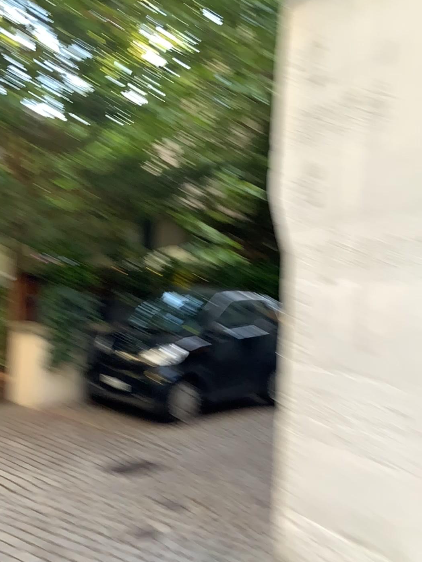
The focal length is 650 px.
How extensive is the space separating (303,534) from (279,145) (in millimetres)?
1650

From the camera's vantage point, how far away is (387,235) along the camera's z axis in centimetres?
229

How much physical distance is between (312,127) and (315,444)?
50.9 inches

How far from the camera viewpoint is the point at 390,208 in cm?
229

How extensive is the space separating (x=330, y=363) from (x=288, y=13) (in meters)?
1.54

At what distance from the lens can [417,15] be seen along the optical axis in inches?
87.4

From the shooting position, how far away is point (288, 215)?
275 centimetres

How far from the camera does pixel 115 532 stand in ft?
12.5

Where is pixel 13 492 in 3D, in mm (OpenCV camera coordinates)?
(-1363, 1461, 4465)

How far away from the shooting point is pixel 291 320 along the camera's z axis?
270 centimetres

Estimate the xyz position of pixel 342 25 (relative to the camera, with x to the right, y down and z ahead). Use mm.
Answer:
(521, -1014, 2549)

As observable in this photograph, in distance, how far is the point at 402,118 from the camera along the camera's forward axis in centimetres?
226

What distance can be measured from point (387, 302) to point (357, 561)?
954mm

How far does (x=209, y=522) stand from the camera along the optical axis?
4.00 metres

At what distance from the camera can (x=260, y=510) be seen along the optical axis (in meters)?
4.29

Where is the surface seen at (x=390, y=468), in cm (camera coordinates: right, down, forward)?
(62, 65, 223)
